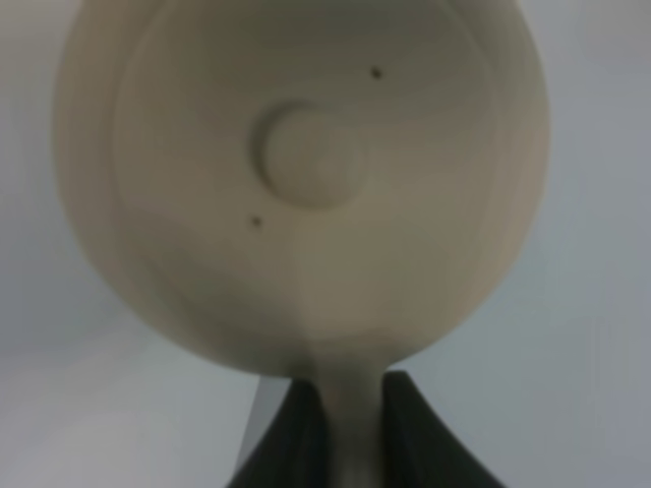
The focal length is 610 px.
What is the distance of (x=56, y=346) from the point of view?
0.212 metres

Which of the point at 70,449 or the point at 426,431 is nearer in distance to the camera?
the point at 426,431

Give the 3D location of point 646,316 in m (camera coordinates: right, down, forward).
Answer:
(0.166, 0.035, 0.319)

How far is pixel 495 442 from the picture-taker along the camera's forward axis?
1.083 ft

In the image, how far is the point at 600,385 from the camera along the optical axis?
1.071ft

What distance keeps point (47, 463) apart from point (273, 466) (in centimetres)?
17.5

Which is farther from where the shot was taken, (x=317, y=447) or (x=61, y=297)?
(x=61, y=297)

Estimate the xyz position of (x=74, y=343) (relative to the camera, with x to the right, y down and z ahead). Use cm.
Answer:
(-8.8, 3.4, 21.8)

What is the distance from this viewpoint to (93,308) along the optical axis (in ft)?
0.720

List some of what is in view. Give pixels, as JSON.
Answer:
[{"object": "loop handle", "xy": [352, 448]}, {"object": "lid knob", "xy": [313, 155]}, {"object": "brown teapot", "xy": [305, 193]}]

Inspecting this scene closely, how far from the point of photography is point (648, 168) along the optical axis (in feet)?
0.987

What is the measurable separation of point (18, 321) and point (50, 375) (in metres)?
0.026

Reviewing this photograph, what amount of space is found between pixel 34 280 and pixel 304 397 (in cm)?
13.0

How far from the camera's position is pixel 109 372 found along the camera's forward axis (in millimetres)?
235

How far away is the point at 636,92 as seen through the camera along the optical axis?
293 millimetres

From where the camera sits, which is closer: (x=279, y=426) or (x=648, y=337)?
(x=279, y=426)

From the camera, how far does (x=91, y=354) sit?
22.5 cm

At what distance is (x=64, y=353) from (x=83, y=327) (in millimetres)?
11
